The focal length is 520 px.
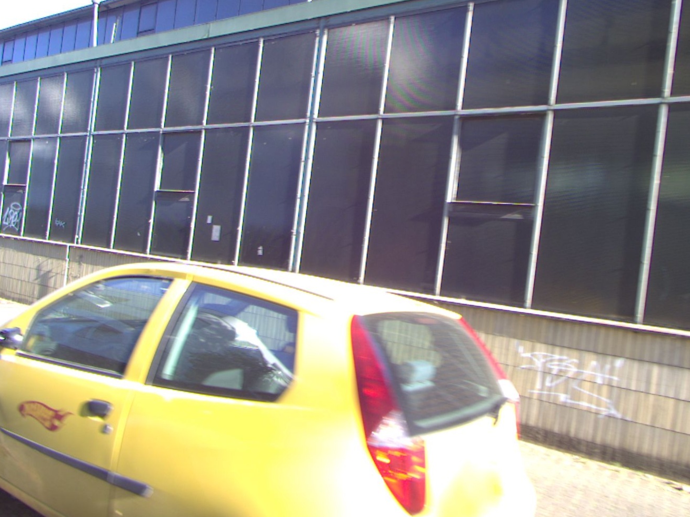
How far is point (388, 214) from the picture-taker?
5.96 m

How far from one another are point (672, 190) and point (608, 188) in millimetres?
509

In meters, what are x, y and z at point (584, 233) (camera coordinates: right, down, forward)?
(2.22, -0.22, 4.71)

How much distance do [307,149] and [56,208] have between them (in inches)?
229

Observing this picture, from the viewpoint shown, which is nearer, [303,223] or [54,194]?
[303,223]

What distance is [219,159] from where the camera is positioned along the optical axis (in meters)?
7.59

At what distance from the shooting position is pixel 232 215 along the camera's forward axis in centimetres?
738

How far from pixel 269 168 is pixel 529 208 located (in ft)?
11.7

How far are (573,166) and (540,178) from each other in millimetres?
318

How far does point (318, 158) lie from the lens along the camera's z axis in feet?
21.6

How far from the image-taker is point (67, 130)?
9.85 meters

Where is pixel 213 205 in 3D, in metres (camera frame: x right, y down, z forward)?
(-1.86, -0.72, 7.56)

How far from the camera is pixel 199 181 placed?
7840mm

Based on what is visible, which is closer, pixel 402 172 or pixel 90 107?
pixel 402 172

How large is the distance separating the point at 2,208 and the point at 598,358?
1167cm

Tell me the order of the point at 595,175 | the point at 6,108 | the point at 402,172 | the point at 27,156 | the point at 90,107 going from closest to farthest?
the point at 595,175, the point at 402,172, the point at 90,107, the point at 27,156, the point at 6,108

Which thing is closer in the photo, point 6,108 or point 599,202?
point 599,202

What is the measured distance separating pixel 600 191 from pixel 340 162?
9.80ft

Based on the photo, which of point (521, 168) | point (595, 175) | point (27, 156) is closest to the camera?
point (595, 175)

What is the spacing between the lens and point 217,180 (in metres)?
7.65

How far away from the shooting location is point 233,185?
7.37 meters

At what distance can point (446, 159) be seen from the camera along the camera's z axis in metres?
5.56

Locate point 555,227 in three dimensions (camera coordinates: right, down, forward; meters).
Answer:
(2.03, -0.28, 4.91)
